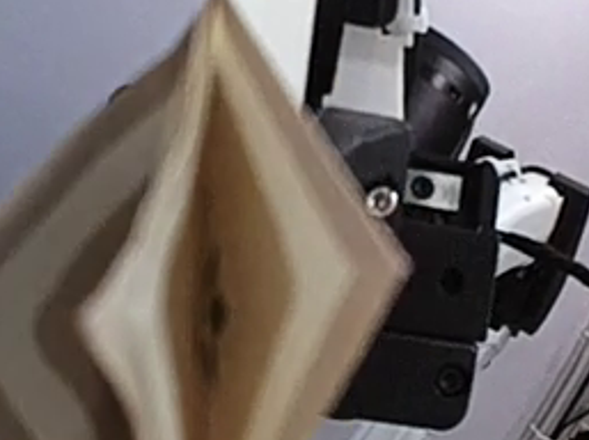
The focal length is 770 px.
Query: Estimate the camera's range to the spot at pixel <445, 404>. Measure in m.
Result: 0.180 meters
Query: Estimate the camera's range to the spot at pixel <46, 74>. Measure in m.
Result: 0.668 meters
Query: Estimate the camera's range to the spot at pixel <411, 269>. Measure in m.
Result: 0.182 meters
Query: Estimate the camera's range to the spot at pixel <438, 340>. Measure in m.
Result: 0.182 meters
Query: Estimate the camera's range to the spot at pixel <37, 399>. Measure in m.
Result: 0.064 meters
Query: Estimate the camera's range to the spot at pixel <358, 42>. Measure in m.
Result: 0.195 meters
